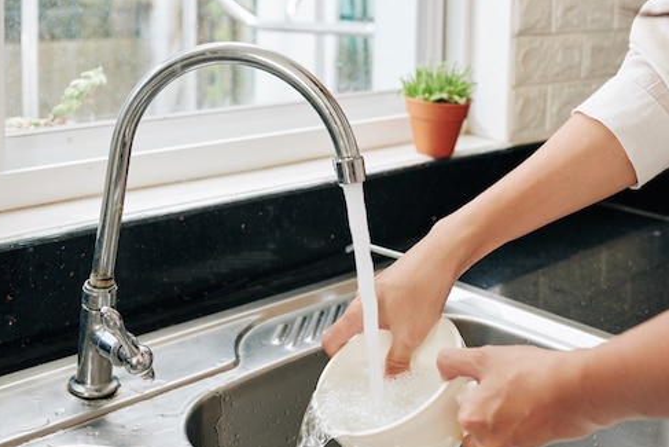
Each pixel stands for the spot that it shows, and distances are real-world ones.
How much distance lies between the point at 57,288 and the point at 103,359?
121 mm

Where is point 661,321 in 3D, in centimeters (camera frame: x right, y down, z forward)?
(22, 7, 66)

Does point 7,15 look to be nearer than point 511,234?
No

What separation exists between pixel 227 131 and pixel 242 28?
501 mm

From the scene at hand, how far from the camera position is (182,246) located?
124cm

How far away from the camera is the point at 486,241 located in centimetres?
106

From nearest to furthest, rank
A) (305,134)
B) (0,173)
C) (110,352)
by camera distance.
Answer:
(110,352), (0,173), (305,134)

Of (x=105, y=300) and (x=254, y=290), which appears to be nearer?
(x=105, y=300)

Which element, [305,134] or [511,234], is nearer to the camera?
[511,234]

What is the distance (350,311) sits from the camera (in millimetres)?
1034

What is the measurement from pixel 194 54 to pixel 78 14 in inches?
23.2

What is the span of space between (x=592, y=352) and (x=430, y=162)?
861 millimetres

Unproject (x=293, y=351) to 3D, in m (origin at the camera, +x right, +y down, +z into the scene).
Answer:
(-0.05, 0.16, 1.21)

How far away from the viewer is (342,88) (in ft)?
5.94

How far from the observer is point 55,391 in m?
1.08

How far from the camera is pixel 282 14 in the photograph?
2224 millimetres

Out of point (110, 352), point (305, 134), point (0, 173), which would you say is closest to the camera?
point (110, 352)

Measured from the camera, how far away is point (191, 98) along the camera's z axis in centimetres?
164

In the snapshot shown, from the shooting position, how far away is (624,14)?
1835 millimetres

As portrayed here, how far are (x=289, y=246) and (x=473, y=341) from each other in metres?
0.29

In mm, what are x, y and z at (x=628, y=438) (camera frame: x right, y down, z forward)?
(347, 253, 1156)

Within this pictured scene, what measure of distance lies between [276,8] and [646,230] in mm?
953

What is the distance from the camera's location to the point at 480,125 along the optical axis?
1.73 m
